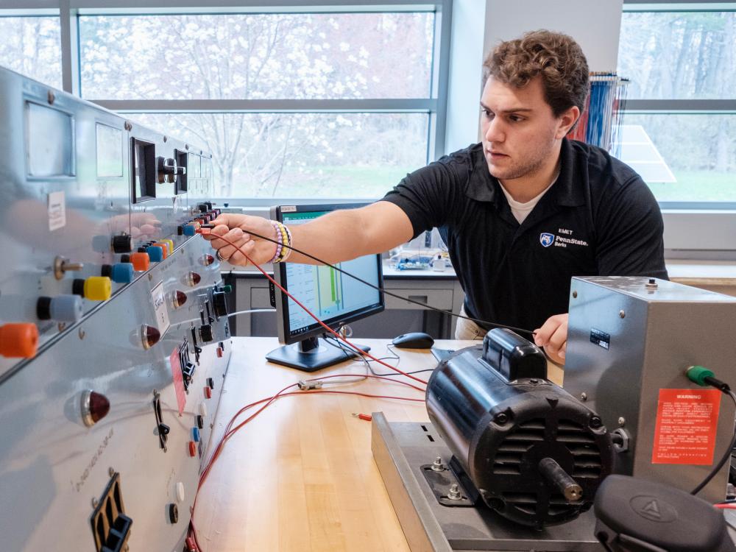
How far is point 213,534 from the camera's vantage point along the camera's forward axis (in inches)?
33.2

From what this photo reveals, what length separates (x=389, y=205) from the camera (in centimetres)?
156

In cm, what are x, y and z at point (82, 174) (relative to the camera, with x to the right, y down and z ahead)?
(-26, -9, 52)

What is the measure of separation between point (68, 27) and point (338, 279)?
268 centimetres

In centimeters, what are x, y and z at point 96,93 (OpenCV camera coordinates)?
(-160, -107, 332)

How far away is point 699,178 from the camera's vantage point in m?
3.54

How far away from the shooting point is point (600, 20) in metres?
2.83

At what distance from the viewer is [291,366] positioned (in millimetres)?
1534

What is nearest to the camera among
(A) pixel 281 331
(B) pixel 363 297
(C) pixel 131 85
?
(A) pixel 281 331

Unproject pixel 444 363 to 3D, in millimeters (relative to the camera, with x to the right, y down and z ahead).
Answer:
(125, 143, 927)

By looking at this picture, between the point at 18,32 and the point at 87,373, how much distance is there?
11.7ft

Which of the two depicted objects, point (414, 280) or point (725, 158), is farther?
point (725, 158)

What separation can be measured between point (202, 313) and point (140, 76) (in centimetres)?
266

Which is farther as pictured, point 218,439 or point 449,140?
point 449,140

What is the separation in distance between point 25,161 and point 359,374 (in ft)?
3.81

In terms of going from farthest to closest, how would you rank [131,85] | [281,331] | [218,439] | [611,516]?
[131,85] → [281,331] → [218,439] → [611,516]

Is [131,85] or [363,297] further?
[131,85]

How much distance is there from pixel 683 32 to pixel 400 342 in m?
2.93

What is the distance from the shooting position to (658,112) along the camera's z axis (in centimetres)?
344

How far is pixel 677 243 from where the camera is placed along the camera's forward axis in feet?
11.0

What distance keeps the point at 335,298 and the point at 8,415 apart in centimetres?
124

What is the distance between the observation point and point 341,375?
148 cm

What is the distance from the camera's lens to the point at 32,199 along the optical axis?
414mm
